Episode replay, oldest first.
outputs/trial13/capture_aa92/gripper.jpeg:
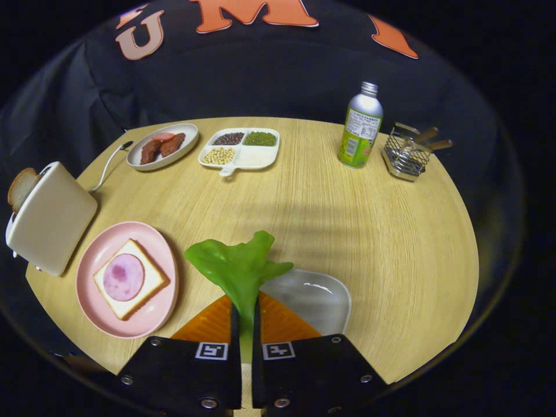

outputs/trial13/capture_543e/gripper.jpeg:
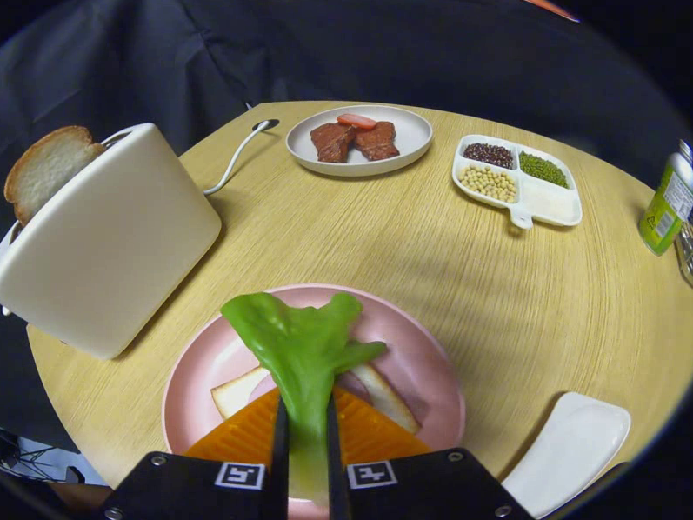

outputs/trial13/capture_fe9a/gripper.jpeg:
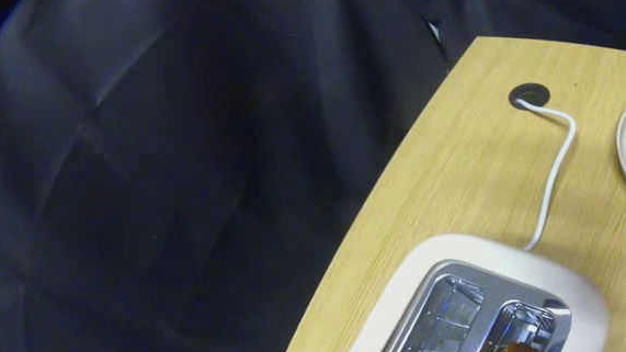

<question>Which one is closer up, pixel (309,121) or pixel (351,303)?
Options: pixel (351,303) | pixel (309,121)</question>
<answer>pixel (351,303)</answer>
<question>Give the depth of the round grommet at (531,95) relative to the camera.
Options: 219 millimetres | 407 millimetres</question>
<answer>407 millimetres</answer>
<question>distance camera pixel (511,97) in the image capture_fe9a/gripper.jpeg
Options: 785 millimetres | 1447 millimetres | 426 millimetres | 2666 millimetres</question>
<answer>426 millimetres</answer>
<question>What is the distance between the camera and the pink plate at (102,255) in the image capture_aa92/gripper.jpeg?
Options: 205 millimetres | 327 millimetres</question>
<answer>205 millimetres</answer>
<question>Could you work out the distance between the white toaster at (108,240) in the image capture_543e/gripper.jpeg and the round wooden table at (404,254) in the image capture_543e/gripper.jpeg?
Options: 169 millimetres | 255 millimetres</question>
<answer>255 millimetres</answer>
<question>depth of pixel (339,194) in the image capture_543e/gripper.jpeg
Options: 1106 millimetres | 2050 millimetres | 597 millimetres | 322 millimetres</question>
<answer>322 millimetres</answer>
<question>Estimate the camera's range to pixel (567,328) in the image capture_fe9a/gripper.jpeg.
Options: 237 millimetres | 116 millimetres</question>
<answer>116 millimetres</answer>
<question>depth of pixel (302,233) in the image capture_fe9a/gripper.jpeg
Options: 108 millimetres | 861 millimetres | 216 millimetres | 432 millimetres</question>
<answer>861 millimetres</answer>
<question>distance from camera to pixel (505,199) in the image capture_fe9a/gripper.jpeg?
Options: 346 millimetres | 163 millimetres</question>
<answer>346 millimetres</answer>
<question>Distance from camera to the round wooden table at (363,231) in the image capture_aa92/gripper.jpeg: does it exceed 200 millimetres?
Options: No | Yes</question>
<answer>Yes</answer>
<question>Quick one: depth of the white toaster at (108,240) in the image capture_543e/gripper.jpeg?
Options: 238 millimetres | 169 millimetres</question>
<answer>169 millimetres</answer>
